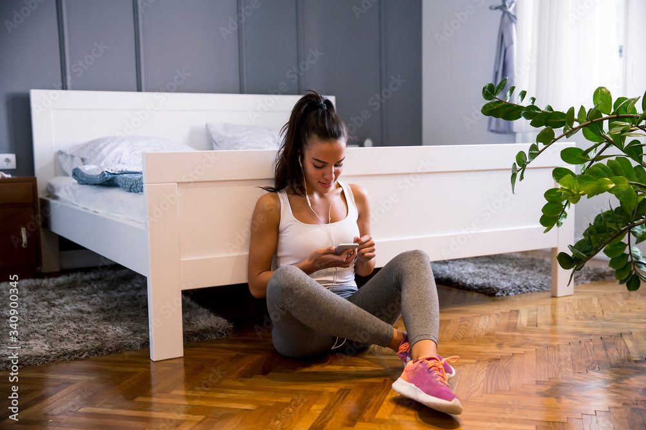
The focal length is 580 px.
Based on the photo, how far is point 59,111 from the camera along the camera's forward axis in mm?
3465

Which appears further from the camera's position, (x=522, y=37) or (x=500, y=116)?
(x=522, y=37)

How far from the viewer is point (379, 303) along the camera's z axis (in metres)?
1.72

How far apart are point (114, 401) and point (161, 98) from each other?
260cm

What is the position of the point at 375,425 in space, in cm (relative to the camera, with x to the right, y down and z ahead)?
(12, 49, 134)

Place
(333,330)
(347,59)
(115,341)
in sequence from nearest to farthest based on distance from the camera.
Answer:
(333,330) → (115,341) → (347,59)

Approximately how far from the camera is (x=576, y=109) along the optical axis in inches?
141

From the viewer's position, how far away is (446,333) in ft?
6.67

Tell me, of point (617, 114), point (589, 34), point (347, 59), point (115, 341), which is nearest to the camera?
point (617, 114)

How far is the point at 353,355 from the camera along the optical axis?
5.97 feet

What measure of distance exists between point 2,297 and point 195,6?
7.37ft

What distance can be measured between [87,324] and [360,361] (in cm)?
109

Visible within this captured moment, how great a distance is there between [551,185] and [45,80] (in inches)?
115

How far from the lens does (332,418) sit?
4.52 feet

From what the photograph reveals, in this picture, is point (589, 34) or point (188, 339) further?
point (589, 34)

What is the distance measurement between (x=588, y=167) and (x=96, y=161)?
2.56 meters

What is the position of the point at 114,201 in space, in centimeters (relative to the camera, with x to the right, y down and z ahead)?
(-84, -5, 235)

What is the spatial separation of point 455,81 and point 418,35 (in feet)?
1.92

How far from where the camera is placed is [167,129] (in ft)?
12.3

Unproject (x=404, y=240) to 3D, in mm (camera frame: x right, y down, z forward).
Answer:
(311, 96, 2199)

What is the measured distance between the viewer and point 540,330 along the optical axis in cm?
206

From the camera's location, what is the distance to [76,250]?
3.63 meters
